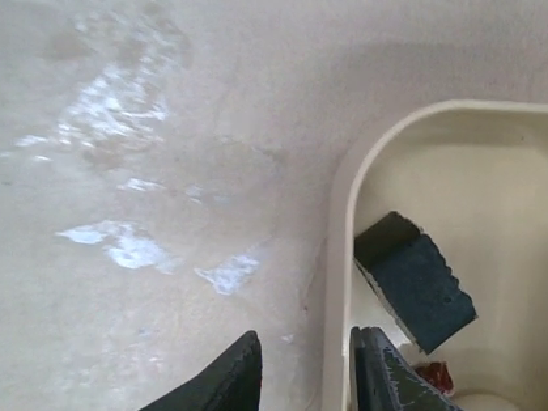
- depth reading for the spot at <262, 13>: 203 mm
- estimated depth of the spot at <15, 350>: 215 mm
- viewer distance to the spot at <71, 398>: 219 mm
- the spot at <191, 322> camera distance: 218 mm
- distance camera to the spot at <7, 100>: 202 mm
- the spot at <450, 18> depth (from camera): 207 mm
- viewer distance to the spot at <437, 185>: 216 mm
